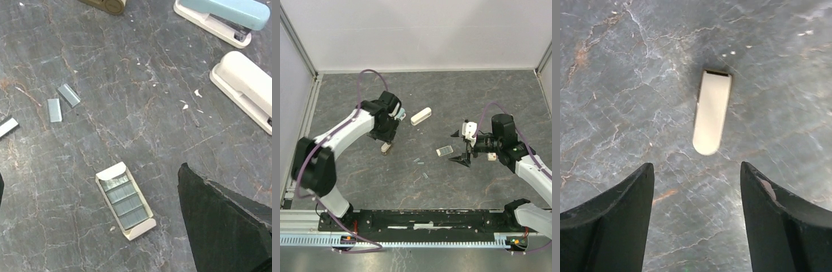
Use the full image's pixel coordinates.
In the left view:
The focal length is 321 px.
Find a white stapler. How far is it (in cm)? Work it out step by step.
Position in the image: (256, 92)
Opposite edges: (242, 110), (271, 78)
Size in the image = √((271 - 242)² + (110 - 78)²) = 43 px
True size ≈ 4.5 cm
Depth = focal length × true size / size in the image = 321 × 4.5 / 43 = 33.6 cm
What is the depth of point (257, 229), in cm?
7.9
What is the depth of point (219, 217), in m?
0.101
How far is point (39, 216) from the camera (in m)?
0.291
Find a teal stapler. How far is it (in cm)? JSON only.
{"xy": [222, 9], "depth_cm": 36.8}
